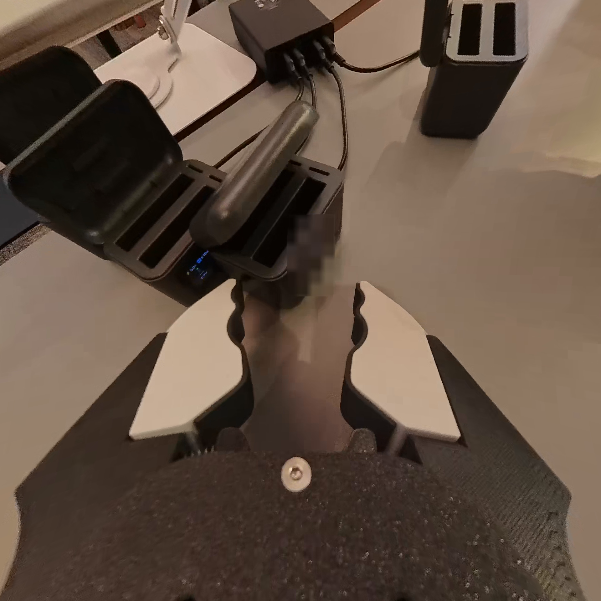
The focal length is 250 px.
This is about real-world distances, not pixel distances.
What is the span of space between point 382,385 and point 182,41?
41.2cm

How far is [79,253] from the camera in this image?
0.658 feet

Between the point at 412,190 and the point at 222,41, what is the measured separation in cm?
28.6

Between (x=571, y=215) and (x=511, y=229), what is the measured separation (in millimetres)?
38

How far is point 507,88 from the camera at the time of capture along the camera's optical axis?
0.16m

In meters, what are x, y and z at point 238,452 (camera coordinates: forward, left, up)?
(0.055, 0.014, -0.033)

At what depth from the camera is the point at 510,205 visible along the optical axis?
171 millimetres

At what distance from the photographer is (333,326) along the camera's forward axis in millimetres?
157

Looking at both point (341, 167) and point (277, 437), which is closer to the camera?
point (277, 437)

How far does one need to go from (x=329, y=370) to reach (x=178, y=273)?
10.0cm

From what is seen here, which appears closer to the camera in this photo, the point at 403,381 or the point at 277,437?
the point at 403,381

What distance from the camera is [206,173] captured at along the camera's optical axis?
14.6cm

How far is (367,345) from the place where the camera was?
0.281ft

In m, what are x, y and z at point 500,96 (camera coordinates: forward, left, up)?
(0.164, -0.130, 0.133)

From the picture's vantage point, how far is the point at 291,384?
0.15 meters

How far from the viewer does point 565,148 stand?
7.13 inches

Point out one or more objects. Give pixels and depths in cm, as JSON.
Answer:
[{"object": "grey table", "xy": [455, 260], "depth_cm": 16.3}, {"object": "black power hub", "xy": [283, 35], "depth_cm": 22.5}]
